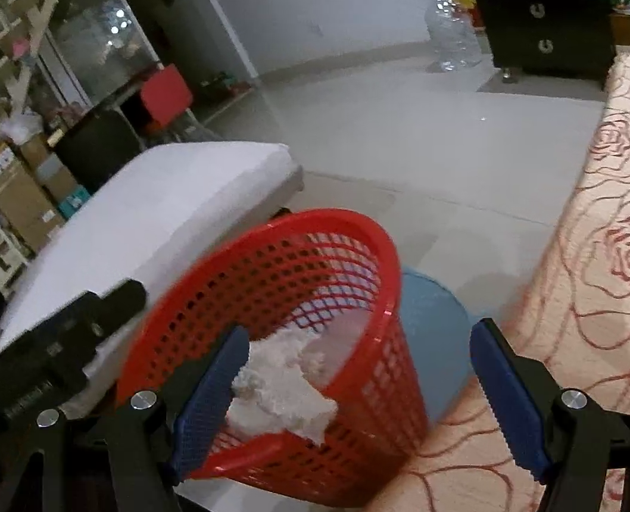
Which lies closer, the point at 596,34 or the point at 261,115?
the point at 596,34

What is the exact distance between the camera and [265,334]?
1.081ft

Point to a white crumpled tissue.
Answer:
[280,397]

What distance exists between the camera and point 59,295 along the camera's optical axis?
0.53m

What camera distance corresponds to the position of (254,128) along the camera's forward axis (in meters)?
2.32

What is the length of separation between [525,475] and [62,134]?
8.605ft

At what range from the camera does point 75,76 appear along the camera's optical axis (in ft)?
8.22

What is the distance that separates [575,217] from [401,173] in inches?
36.56

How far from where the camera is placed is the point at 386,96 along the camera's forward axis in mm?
1645

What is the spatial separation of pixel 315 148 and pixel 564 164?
1055 mm

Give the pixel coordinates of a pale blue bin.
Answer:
(434, 325)

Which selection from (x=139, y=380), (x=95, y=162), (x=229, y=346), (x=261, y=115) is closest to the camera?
(x=229, y=346)

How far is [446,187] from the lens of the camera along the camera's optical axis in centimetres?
96.4

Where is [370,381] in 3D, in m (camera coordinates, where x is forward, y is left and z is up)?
(0.154, -0.023, -0.055)

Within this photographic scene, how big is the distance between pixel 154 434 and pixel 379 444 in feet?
0.48

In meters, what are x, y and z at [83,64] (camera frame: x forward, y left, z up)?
(2.516, 2.174, 1.667)

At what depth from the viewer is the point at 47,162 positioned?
1840 mm

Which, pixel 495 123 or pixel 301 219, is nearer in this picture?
pixel 301 219

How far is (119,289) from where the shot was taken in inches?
6.51
